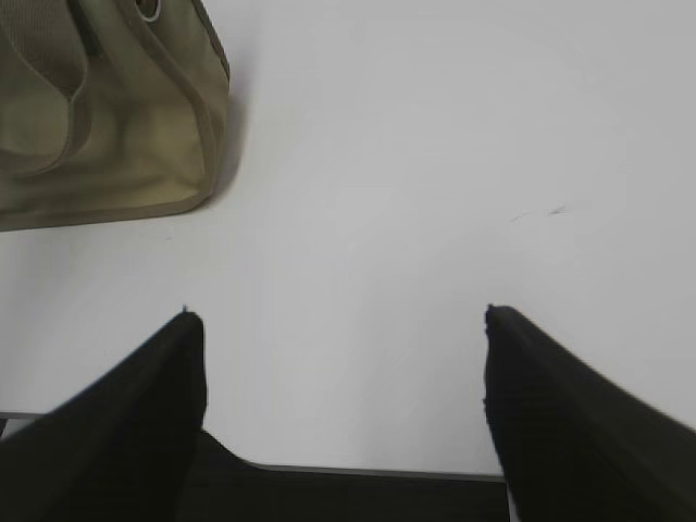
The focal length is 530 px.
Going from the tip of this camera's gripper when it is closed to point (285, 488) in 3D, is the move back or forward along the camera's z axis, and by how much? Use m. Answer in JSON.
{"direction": "forward", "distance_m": 0.186}

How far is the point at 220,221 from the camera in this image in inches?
16.56

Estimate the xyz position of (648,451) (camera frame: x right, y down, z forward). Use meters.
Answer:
(0.038, 0.026, 0.068)

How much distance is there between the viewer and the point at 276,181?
1.430ft

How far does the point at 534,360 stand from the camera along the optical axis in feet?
0.307

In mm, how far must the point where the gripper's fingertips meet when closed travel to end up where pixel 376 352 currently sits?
231

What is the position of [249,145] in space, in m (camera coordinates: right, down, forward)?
(-0.087, -0.083, 0.461)

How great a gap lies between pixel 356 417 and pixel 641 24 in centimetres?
43.0

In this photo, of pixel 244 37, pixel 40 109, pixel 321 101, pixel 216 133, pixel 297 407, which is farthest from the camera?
pixel 244 37

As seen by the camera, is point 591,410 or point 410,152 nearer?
point 591,410

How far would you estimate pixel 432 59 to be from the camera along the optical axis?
0.494 metres

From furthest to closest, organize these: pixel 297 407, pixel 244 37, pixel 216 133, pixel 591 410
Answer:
pixel 244 37 > pixel 216 133 > pixel 297 407 > pixel 591 410

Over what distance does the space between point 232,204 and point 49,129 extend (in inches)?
5.40

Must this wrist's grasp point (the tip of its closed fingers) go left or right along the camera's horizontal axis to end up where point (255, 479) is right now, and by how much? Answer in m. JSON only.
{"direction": "left", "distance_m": 0.054}

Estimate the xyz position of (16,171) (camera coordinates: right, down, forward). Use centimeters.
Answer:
(-23.9, -5.0, 38.5)

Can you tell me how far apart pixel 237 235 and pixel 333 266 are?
0.082 m

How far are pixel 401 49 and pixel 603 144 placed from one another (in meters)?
0.202

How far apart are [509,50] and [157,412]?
1.571 ft

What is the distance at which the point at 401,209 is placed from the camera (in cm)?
40.6

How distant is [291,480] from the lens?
0.310m

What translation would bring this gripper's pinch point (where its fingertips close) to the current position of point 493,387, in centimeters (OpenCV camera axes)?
(3.1, 0.5, -0.8)

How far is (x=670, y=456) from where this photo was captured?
0.066 m

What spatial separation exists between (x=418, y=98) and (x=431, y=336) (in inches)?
8.78

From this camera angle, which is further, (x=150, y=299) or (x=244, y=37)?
(x=244, y=37)

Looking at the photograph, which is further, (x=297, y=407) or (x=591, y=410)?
(x=297, y=407)

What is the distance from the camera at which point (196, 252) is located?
0.407m

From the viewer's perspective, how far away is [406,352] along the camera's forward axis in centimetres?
34.4
